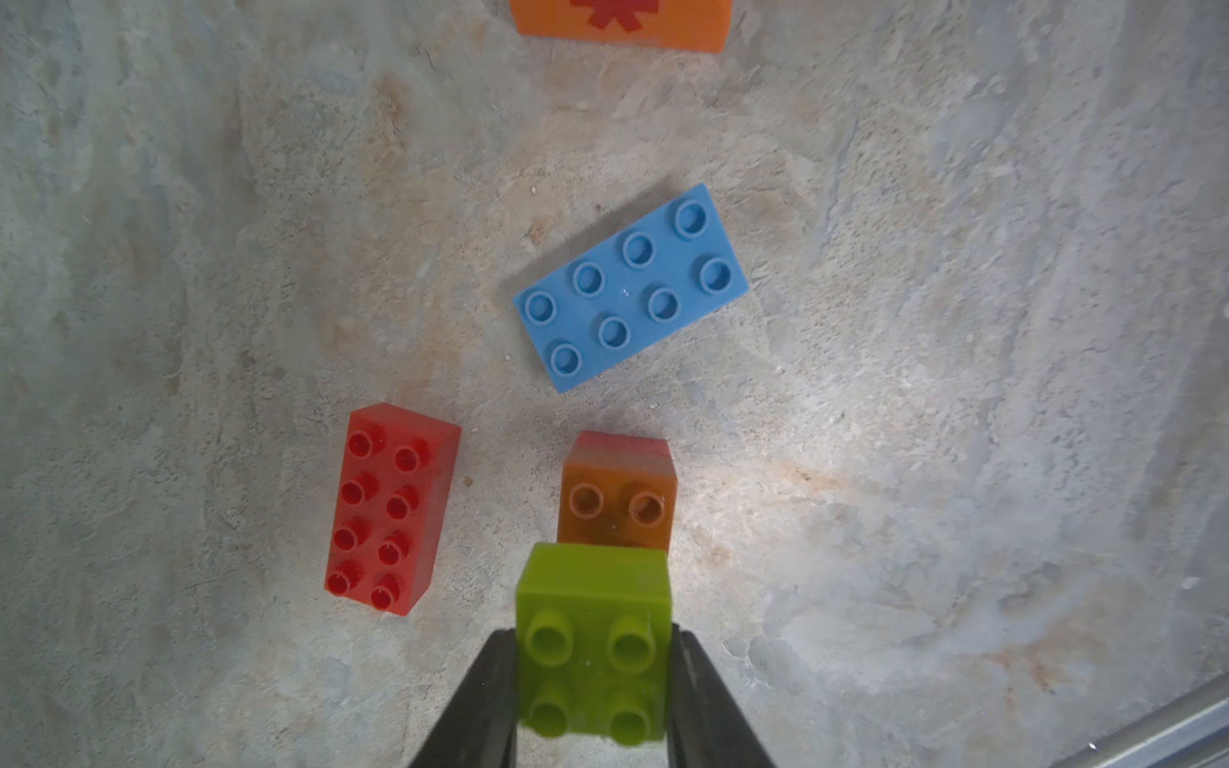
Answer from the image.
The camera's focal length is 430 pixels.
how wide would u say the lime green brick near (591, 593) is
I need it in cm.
2.9 centimetres
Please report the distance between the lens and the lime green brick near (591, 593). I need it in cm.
8.4 centimetres
